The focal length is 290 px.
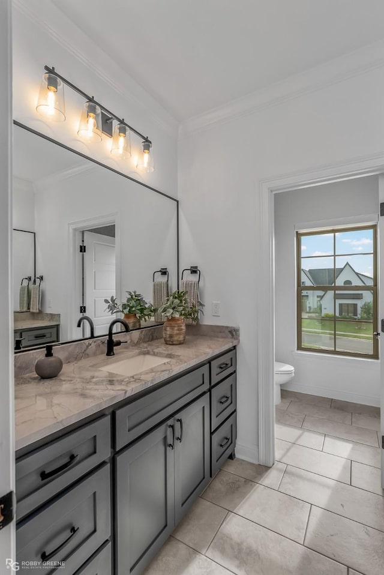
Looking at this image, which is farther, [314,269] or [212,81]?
[314,269]

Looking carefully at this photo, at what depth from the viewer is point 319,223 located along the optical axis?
335 cm

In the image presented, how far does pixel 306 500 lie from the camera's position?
177cm

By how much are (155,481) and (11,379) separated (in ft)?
3.49

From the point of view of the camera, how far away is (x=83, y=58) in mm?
1662

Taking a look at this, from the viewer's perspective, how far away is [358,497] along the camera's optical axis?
1.78 meters

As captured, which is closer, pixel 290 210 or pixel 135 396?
pixel 135 396

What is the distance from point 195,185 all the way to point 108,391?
188cm

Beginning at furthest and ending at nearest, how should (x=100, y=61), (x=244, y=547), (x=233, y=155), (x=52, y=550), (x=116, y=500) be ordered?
(x=233, y=155), (x=100, y=61), (x=244, y=547), (x=116, y=500), (x=52, y=550)

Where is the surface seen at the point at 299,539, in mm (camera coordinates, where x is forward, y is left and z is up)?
(1496, -562, -1320)

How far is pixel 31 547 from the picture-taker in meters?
0.85

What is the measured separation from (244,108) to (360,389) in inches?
119

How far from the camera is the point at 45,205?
155 centimetres

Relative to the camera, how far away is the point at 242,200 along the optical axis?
221cm

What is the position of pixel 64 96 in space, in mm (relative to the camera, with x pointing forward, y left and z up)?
(1572, 703, 1050)

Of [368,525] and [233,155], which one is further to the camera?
[233,155]

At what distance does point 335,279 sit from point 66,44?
3302mm

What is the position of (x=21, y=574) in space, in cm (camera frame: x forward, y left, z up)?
(83, 50, -83)

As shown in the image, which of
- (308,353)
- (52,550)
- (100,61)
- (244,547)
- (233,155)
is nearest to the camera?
(52,550)

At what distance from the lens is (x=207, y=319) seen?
7.83ft

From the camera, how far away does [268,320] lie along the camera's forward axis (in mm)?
2096

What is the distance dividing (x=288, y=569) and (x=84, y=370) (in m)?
1.35

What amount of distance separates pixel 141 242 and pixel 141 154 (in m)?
0.64
